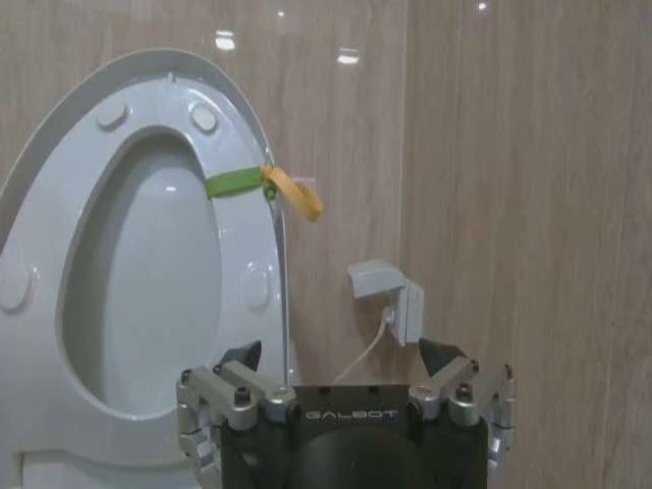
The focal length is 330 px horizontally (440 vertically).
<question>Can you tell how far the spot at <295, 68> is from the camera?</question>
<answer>Roughly 76.9 centimetres</answer>
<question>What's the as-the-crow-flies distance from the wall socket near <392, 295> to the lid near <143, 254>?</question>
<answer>Roughly 49.0 centimetres</answer>
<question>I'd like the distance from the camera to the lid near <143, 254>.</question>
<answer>Roughly 48.7 centimetres</answer>
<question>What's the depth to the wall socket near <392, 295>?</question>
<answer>Roughly 73.4 centimetres</answer>
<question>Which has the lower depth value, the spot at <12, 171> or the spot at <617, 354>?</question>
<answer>The spot at <617, 354></answer>
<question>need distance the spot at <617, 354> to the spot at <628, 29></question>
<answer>Roughly 22.2 centimetres</answer>
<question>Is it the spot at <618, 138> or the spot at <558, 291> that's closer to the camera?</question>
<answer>The spot at <618, 138></answer>
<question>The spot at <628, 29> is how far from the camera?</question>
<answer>Roughly 29.9 centimetres</answer>
